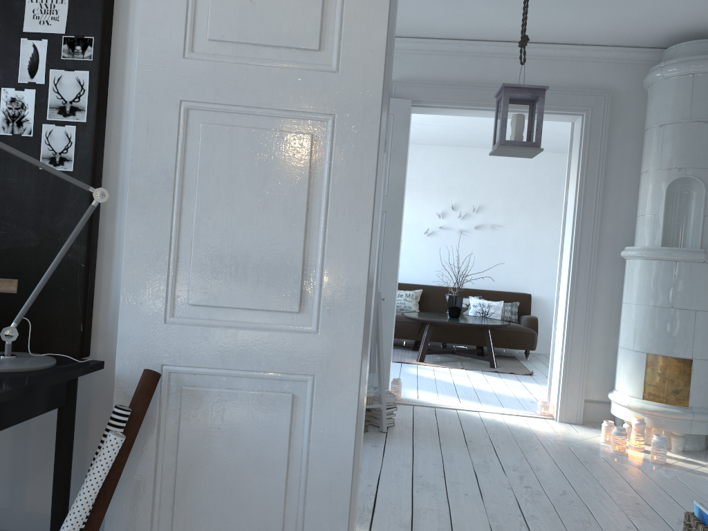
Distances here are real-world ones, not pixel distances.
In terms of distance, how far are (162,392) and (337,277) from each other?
569 mm

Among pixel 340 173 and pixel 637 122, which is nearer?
pixel 340 173

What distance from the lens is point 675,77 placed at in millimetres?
4103

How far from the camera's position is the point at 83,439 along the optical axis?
73.4 inches

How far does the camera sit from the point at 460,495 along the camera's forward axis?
2979 mm

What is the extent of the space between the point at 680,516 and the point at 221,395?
7.99ft

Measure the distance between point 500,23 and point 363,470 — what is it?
311 centimetres

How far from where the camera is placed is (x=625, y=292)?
4.35 meters

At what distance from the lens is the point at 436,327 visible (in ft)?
25.4

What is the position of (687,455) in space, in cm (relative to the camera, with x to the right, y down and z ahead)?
(216, 116, 397)

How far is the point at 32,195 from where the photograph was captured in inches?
71.0

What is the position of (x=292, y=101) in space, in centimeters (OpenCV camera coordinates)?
(-17, -48, 167)

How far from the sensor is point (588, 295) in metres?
4.59

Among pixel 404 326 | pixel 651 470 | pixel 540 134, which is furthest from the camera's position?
pixel 404 326

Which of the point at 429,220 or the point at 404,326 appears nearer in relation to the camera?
the point at 404,326

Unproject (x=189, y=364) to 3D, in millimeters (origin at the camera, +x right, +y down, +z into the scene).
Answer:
(-448, 238, 1674)

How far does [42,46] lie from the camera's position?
1.79 metres

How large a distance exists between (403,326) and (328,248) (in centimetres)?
617

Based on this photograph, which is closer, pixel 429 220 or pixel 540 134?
pixel 540 134

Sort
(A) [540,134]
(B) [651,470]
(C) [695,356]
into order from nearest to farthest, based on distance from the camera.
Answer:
(A) [540,134]
(B) [651,470]
(C) [695,356]

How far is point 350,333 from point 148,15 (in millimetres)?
1012

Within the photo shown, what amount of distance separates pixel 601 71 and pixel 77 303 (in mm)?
4198

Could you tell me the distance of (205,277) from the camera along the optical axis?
5.48 feet
